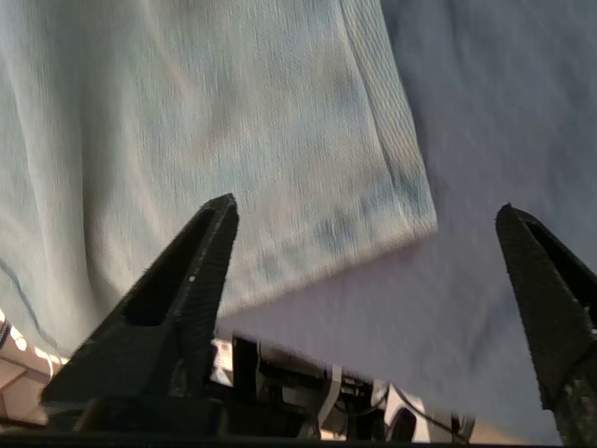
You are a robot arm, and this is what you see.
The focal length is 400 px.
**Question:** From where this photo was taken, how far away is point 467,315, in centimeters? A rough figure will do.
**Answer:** 16 cm

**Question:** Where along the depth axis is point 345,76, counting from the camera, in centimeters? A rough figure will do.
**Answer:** 13 cm

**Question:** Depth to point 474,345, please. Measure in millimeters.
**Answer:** 164 mm

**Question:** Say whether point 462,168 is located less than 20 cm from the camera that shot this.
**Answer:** yes

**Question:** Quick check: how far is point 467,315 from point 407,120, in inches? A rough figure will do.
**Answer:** 3 in

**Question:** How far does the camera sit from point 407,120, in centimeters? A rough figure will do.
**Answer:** 12 cm

